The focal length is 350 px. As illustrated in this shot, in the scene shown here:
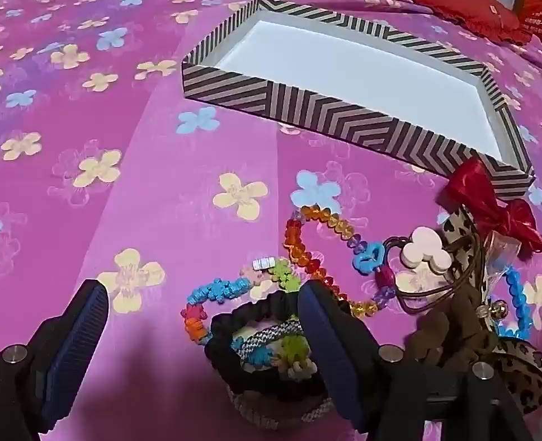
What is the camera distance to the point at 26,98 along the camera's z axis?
10.77 inches

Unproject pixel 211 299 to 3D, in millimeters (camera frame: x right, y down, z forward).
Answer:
(-31, 43, 180)

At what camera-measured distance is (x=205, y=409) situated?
14.7 cm

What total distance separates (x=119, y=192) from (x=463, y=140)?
0.32m

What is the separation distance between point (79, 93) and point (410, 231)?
319 millimetres

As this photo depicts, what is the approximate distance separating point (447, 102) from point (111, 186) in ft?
1.19

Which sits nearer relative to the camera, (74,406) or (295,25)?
(74,406)

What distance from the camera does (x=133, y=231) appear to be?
0.20m

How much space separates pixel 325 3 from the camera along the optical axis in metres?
0.47

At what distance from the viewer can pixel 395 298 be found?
19.7 cm

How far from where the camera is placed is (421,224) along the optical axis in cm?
23.4

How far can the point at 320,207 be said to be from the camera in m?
0.23

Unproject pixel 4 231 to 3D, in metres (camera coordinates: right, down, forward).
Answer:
(-0.179, 0.011, 0.183)

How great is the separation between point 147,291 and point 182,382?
0.06 m

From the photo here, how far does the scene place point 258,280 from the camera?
19.0 centimetres

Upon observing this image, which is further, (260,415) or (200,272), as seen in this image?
(200,272)

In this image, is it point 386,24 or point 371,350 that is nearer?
point 371,350

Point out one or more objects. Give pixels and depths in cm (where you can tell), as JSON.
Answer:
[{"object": "striped box", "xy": [321, 112], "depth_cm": 26.0}, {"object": "orange bead bracelet", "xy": [305, 252]}]
